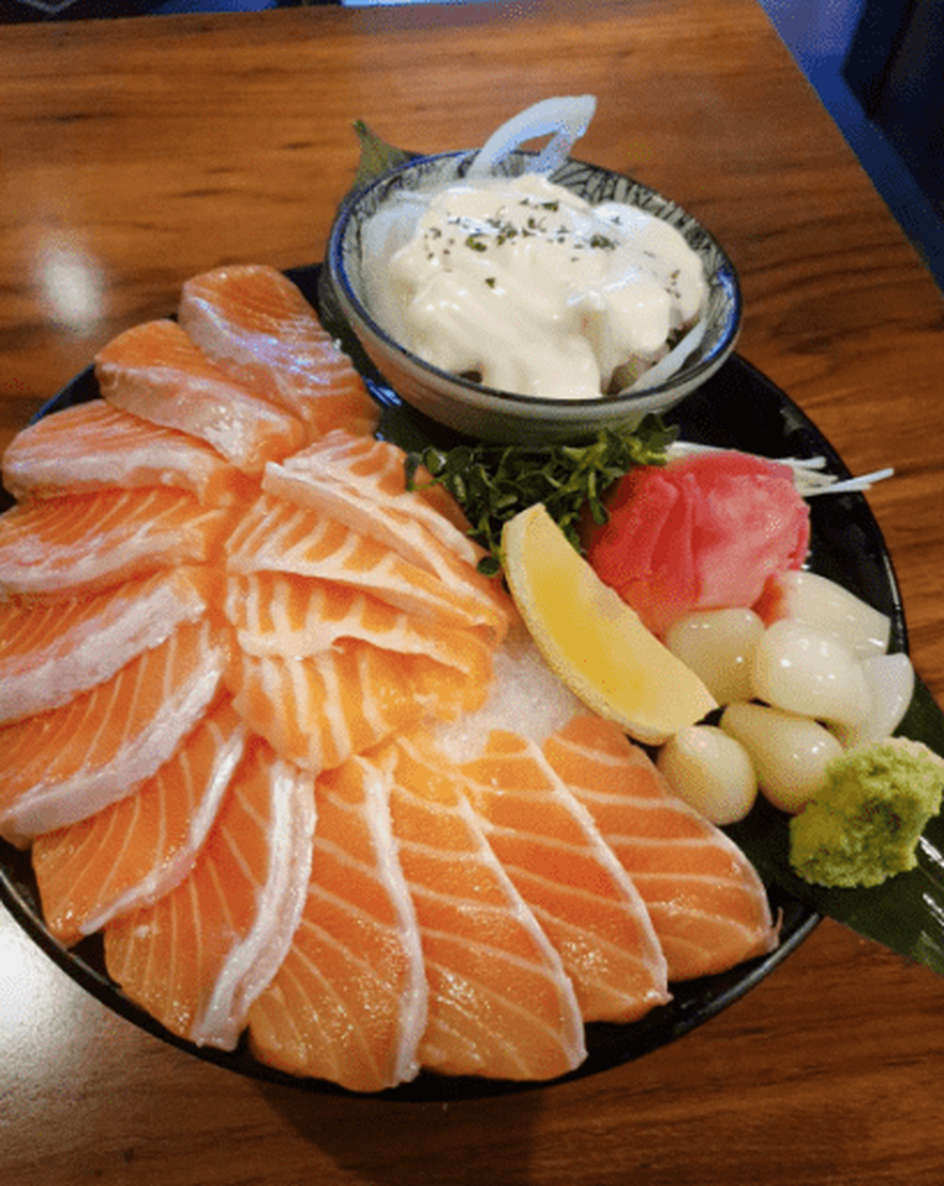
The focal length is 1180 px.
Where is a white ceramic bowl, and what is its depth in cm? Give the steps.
Location: (506, 404)
Endpoints: (335, 289), (732, 340)
Span in pixels = √((732 - 335)² + (340 - 289)²) = 400 px
True span ≈ 10.5 cm
Distance = focal length × true span / span in pixels = 1180 × 10.5 / 400 = 31.0 cm
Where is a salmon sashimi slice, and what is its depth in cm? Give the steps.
Location: (476, 937)
Endpoints: (400, 739), (529, 1078)
Span in pixels = √((529 - 400)² + (1078 - 739)²) = 363 px
True span ≈ 7.7 cm
Distance = focal length × true span / span in pixels = 1180 × 7.7 / 363 = 25.0 cm
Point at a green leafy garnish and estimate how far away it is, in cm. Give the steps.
Location: (538, 478)
Endpoints: (409, 488), (665, 455)
Span in pixels = √((665 - 409)² + (488 - 455)²) = 258 px
True span ≈ 6.7 cm
Distance = focal length × true span / span in pixels = 1180 × 6.7 / 258 = 30.6 cm
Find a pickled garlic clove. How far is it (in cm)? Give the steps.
Location: (827, 612)
Endpoints: (767, 589), (889, 635)
Span in pixels = √((889 - 767)² + (635 - 589)²) = 130 px
True span ≈ 3.4 cm
Distance = focal length × true span / span in pixels = 1180 × 3.4 / 130 = 30.9 cm
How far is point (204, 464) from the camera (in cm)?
29.5
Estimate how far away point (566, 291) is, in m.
0.312
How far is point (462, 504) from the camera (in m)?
0.308
